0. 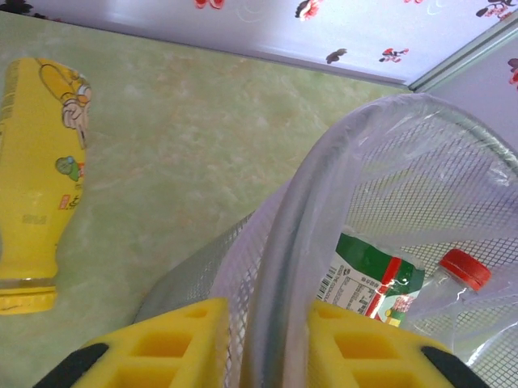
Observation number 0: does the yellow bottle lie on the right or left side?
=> Left.
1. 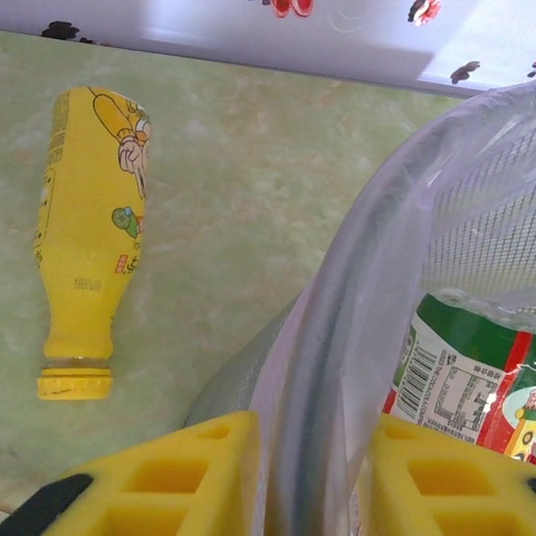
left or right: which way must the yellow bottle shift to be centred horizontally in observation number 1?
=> Right.
